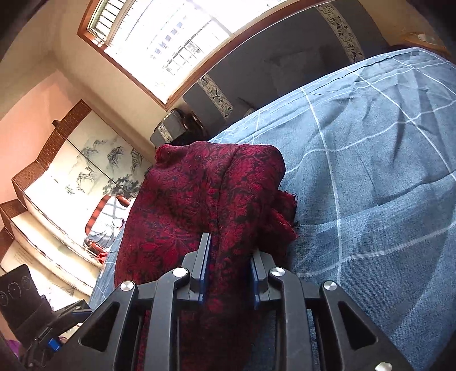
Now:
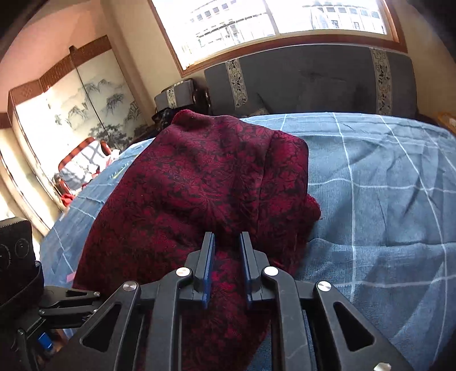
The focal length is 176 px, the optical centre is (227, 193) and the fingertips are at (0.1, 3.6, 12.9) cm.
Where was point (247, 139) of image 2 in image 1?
[209, 164]
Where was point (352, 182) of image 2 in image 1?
[327, 149]
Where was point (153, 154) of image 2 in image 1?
[140, 204]
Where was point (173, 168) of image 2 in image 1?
[155, 216]
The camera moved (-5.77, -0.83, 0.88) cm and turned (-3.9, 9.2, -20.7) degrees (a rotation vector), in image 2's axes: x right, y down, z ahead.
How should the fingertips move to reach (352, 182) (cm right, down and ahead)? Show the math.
Match in image 1: (327, 149)
Lens distortion: too large to triangulate
Depth by eye ~ 17.7 cm
Right of the camera ~ 15.7 cm
Down from the camera ~ -1.3 cm
From the fingertips = (right, down, depth) - fingertips = (15.7, -1.3, 17.7) - (0.1, 3.6, 12.9) = (15.6, -4.9, 4.8) cm
Would the fingertips close on that exact spot? no
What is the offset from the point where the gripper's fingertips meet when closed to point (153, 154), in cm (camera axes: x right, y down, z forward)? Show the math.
Match in image 1: (140, 204)
Lens distortion: too large to triangulate
Depth by eye ~ 17.8 cm
Right of the camera ~ -8.1 cm
Down from the camera ~ -4.3 cm
From the fingertips = (right, down, depth) - fingertips = (-8.1, -4.3, 17.8) - (0.1, 3.6, 12.9) = (-8.2, -7.9, 4.9) cm
Would the fingertips close on that exact spot? no
